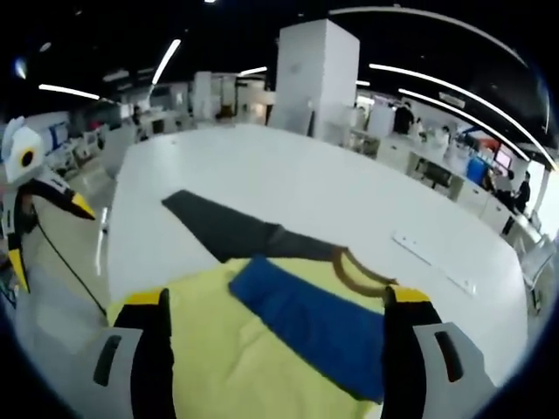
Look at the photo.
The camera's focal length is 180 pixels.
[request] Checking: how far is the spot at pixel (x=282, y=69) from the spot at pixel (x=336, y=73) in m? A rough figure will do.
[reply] 0.94 m or so.
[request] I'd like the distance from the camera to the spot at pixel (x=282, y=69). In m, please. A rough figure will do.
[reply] It's about 2.53 m away.
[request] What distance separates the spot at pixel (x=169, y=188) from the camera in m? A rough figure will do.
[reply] I'd estimate 0.51 m.
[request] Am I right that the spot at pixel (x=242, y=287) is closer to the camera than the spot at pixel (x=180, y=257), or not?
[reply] yes
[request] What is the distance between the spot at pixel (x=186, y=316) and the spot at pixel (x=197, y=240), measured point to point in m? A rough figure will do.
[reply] approx 0.17 m
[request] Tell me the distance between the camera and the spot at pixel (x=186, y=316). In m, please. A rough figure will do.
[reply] Close to 0.21 m.
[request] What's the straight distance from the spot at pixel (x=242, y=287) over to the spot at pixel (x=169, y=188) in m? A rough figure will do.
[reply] approx 0.42 m
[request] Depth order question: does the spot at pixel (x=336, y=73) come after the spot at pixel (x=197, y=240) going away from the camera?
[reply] yes
